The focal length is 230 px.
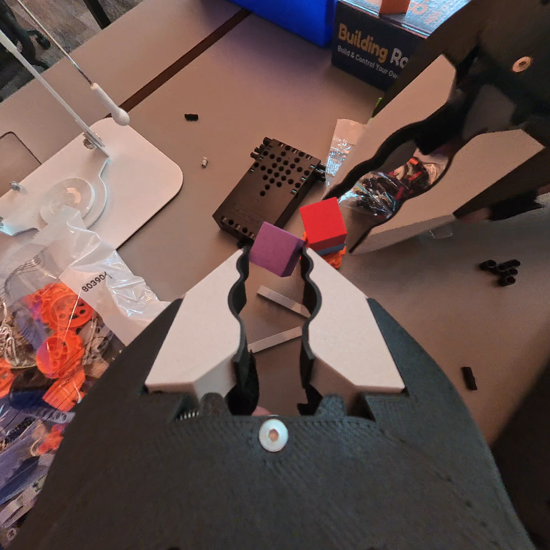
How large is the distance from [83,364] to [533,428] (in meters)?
0.342

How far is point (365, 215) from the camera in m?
0.227

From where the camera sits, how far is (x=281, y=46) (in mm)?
308

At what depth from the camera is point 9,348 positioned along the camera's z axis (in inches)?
7.92

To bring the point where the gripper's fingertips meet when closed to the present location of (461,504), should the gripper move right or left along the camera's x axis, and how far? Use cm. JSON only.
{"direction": "right", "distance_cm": 3.2}

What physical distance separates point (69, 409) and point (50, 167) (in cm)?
27.8

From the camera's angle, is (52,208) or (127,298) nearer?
(127,298)

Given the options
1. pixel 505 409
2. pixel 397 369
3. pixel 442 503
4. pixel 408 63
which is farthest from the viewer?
pixel 505 409

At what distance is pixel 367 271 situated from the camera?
21.2 cm

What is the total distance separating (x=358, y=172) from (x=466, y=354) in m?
0.167

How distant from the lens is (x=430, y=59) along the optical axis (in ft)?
0.417

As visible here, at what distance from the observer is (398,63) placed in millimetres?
237

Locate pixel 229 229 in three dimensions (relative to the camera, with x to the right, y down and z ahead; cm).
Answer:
(-4.4, -4.4, 22.1)

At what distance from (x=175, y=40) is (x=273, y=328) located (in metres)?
0.432

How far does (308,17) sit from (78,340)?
432 millimetres

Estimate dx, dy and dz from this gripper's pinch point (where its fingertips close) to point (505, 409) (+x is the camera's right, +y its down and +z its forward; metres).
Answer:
(0.172, 0.116, 0.020)

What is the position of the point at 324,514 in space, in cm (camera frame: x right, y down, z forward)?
(0.9, 4.1, 3.9)

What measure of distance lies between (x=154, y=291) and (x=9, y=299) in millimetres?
124

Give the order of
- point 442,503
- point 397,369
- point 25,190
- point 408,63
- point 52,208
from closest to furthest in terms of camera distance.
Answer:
point 442,503 < point 397,369 < point 408,63 < point 52,208 < point 25,190

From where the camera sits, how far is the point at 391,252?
0.215 m

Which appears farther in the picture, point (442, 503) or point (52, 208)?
point (52, 208)

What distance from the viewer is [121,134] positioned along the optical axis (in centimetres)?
28.7

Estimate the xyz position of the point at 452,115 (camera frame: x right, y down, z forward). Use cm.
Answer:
(10.4, -9.3, 13.5)

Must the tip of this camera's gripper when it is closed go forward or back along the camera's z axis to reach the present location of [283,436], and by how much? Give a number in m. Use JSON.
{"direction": "back", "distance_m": 0.102}

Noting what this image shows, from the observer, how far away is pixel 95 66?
33.6 cm

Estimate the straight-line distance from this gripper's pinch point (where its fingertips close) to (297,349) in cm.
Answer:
9.5
